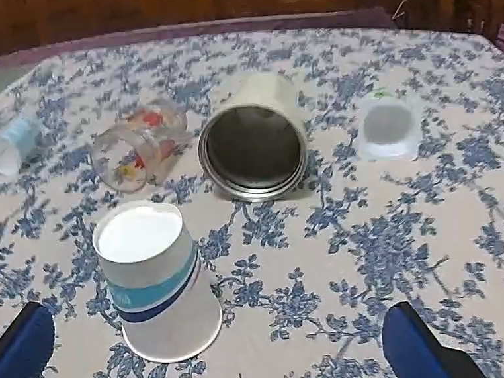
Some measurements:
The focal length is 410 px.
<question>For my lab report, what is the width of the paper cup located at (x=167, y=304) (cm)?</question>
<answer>5.6</answer>
